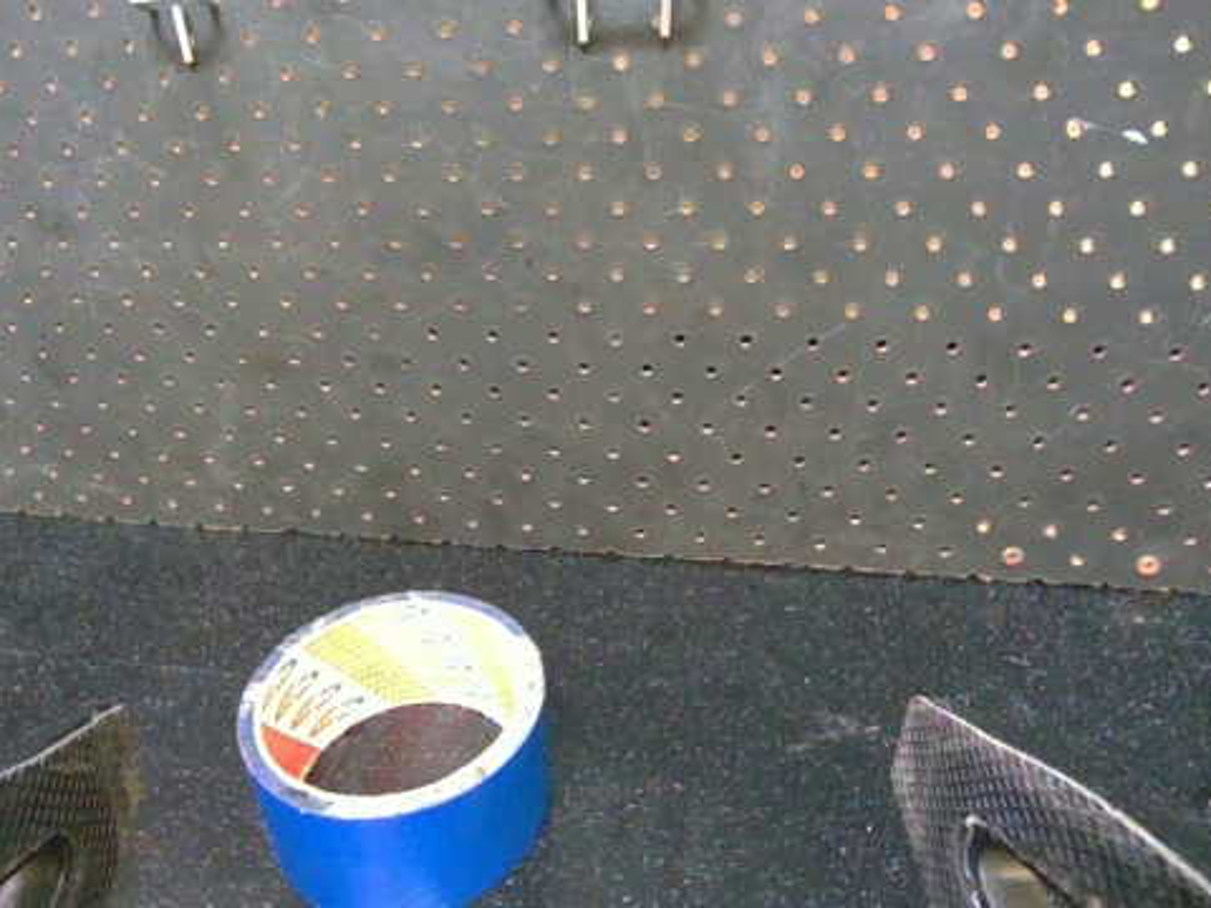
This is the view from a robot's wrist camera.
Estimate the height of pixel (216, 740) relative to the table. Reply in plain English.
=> Its height is 0 millimeters.
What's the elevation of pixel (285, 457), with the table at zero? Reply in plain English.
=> Its height is 42 millimeters.
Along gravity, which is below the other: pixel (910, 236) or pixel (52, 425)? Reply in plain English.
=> It's pixel (52, 425).
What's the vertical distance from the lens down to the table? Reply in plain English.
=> The camera is at 235 millimeters.
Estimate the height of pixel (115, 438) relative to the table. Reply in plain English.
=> Its height is 47 millimeters.
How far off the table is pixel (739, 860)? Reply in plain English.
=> It's 0 millimeters up.
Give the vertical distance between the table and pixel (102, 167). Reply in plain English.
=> It's 172 millimeters up.
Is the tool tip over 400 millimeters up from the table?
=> no
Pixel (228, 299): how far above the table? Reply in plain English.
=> It's 117 millimeters up.
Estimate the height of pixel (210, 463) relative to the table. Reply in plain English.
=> It's 36 millimeters up.
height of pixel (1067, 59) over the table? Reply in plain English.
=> It's 202 millimeters up.
